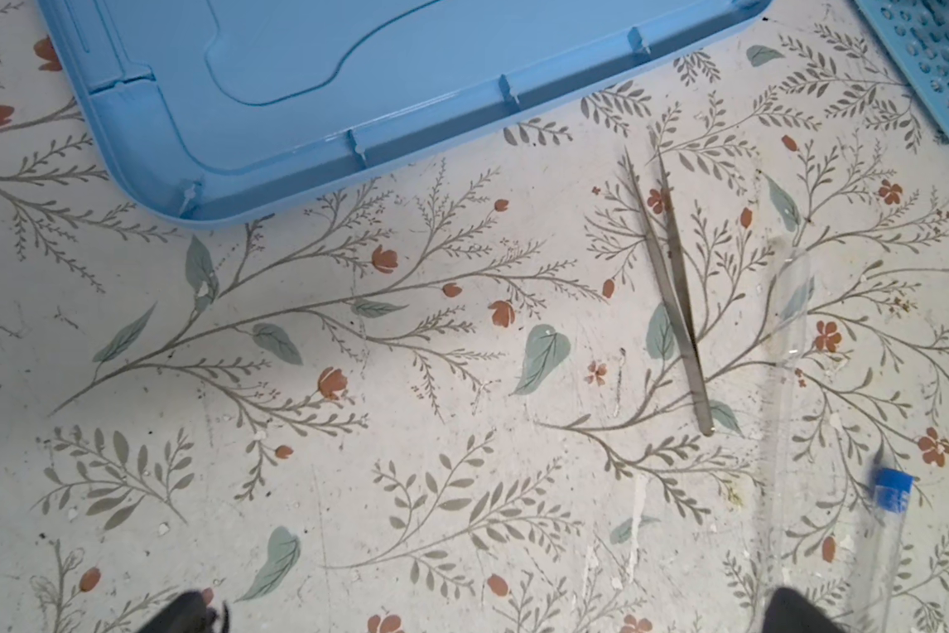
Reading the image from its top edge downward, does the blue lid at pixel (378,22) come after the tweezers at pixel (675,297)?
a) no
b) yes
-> a
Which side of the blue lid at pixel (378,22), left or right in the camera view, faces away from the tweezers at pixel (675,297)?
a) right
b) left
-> b
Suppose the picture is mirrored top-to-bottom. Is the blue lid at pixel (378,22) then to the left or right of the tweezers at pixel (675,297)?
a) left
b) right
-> a
